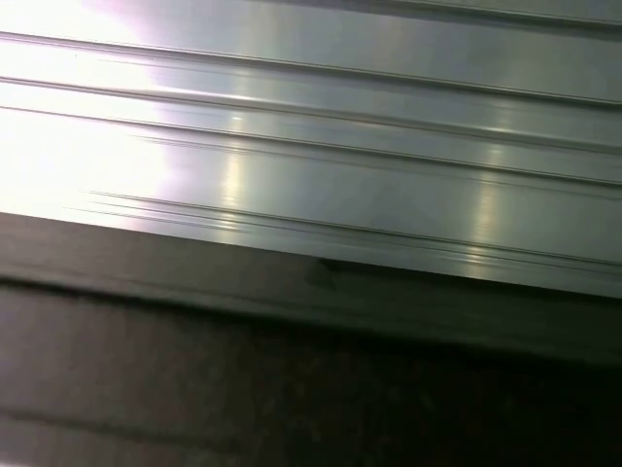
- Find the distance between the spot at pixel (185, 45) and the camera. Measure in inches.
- 7.5 in.
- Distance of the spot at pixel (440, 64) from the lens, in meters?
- 0.185 m.
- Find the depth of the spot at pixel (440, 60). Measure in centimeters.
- 18.4 cm.
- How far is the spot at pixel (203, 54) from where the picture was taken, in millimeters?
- 191 mm.
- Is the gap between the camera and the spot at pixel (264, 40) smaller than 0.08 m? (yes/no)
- No.
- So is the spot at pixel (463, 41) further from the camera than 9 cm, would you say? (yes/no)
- Yes.
